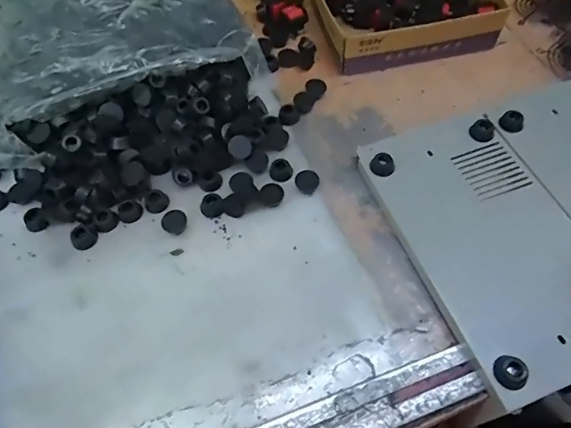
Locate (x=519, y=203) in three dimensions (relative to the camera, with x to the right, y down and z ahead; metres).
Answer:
(0.231, -0.011, 0.453)

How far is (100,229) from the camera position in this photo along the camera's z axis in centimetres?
46.2

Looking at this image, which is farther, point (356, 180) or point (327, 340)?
point (356, 180)

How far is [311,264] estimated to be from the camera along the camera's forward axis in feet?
1.44

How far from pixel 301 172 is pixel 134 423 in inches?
10.68

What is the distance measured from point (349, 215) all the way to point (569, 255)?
0.21 metres

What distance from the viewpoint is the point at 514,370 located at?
1.198 ft

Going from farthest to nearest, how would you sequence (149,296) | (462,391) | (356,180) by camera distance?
1. (356,180)
2. (149,296)
3. (462,391)

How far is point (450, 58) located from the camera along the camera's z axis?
1.806 feet

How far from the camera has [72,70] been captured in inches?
18.83

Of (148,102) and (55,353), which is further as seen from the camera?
(148,102)

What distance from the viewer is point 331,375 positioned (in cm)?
39.2

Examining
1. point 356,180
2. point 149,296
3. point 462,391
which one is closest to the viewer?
point 462,391

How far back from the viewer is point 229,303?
427 millimetres

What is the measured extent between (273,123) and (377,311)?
0.749 feet

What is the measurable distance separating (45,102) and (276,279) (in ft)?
0.96

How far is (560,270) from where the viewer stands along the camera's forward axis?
453 millimetres

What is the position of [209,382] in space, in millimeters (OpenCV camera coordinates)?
(-64, 142, 396)

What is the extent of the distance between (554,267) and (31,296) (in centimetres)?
50.5

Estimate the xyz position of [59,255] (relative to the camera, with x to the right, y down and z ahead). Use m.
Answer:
(-0.222, 0.040, 0.454)

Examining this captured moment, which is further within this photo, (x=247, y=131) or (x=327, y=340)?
(x=247, y=131)

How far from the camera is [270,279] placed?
1.427 feet

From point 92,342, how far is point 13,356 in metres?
0.07
